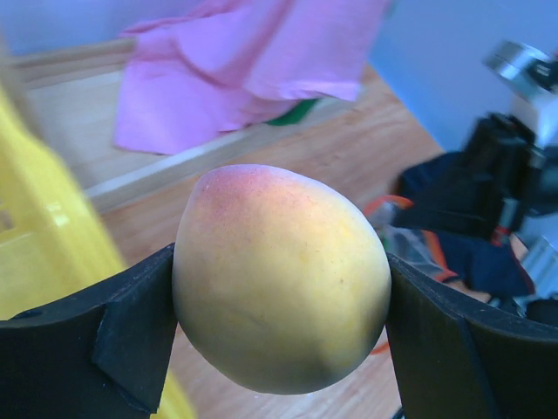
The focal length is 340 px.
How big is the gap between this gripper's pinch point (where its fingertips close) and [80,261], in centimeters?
13.6

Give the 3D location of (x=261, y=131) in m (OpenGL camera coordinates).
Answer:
(-0.037, 0.129, -0.541)

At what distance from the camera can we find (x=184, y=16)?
58.5 cm

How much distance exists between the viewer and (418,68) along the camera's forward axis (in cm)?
77.0

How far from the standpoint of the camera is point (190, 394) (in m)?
0.399

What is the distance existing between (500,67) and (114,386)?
0.313 metres

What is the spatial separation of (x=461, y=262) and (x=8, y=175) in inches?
23.34

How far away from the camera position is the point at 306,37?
0.324 metres

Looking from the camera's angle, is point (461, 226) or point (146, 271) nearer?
point (146, 271)

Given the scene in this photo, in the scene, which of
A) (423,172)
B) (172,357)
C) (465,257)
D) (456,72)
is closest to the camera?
(172,357)

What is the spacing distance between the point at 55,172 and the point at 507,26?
2.449ft

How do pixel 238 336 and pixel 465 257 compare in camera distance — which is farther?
pixel 465 257

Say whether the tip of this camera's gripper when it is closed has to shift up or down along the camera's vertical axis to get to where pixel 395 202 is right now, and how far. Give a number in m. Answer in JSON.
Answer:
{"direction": "up", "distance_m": 0.029}

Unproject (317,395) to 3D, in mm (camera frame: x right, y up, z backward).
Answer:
(44, -241, -445)

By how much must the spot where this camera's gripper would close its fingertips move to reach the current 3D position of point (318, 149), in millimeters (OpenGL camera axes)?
(64, 135, -483)

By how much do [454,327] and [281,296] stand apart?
1.75 inches

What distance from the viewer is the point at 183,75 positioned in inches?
22.93

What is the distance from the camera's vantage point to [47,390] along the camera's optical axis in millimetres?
64

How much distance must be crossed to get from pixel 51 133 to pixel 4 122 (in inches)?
11.41

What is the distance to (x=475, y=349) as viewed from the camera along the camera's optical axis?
7.2cm

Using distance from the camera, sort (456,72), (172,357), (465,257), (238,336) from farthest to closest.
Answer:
1. (456,72)
2. (465,257)
3. (172,357)
4. (238,336)

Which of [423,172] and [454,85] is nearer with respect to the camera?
[423,172]

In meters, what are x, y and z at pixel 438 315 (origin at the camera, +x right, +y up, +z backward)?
(0.040, -0.027, -0.089)

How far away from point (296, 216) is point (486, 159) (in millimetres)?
240

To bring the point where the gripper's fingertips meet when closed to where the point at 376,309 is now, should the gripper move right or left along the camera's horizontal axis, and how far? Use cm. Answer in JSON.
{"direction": "right", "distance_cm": 3.0}

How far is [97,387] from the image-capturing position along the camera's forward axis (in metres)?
0.077

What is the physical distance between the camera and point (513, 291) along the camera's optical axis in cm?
61.7
